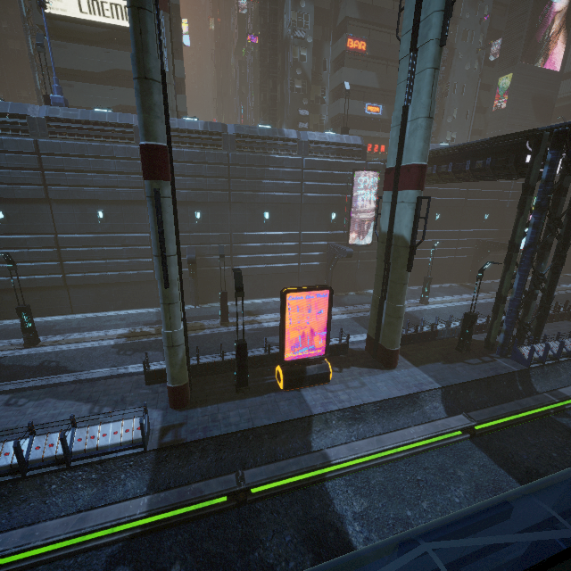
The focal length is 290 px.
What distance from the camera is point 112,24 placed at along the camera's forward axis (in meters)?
25.8

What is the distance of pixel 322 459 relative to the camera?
1030cm

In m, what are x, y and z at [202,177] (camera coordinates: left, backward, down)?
(6.27, -21.47, -8.08)

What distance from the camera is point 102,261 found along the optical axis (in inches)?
825

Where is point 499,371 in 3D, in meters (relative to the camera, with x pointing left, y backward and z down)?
(-11.49, -15.35, 4.63)

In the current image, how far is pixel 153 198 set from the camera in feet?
31.4

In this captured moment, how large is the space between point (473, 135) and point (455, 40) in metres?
13.2

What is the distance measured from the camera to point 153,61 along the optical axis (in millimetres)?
8602

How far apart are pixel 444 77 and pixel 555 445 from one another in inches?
1641

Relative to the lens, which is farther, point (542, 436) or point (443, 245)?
point (443, 245)

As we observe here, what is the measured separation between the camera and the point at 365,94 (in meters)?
33.1

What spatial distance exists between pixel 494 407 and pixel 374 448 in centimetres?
672

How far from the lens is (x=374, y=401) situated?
42.2 ft

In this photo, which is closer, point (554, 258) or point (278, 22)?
point (554, 258)

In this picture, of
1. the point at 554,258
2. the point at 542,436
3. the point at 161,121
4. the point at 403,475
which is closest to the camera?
the point at 161,121

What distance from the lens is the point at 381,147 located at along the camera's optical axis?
125 ft

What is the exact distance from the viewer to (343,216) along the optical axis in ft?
85.1

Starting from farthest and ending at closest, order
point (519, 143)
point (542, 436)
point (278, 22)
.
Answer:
point (278, 22)
point (519, 143)
point (542, 436)

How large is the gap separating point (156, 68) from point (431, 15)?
10.6 m

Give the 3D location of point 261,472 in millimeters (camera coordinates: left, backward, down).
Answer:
(811, -9789, 6409)

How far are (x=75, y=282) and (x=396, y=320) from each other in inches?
865

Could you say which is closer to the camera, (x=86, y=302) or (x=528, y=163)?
(x=528, y=163)

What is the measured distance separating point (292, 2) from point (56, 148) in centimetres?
2783
